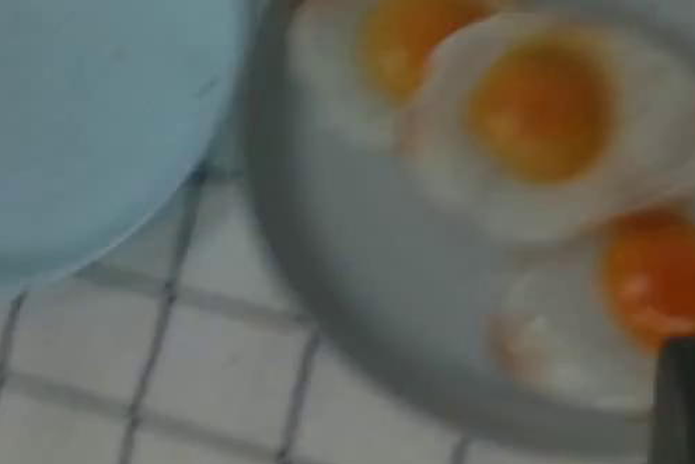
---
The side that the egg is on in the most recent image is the right.
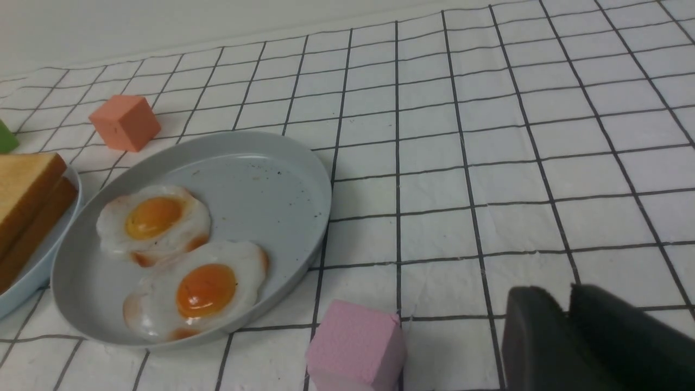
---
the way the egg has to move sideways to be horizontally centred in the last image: right.
